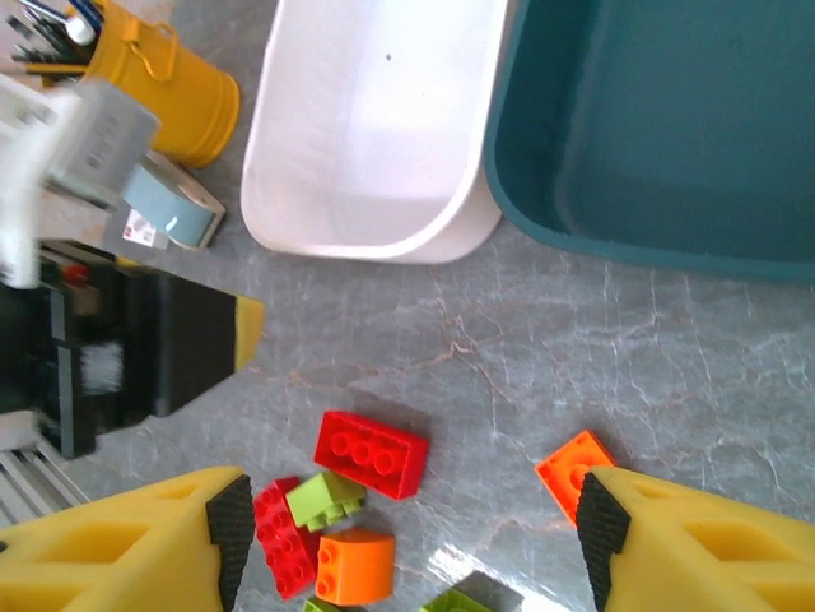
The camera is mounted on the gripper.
> Which side of the long green brick at (326, 497), left or right from the camera's view, can a gripper come in from sideways with no risk of bumping the orange lego at (564, 468)?
Left.
> Would the long green brick at (326, 497) have to move rightward in the image to sit directly above or below the orange lego at (564, 468)?
Yes.
